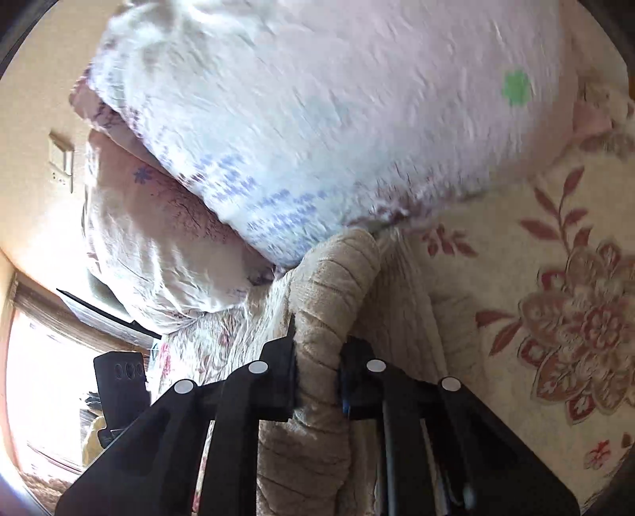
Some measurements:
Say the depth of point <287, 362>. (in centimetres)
8.3cm.
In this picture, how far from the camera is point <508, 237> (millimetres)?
142mm.
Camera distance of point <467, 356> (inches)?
4.9in.
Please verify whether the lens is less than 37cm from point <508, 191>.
Yes.
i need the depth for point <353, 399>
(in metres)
0.066m.
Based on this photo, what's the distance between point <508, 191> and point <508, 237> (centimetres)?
4.2cm.
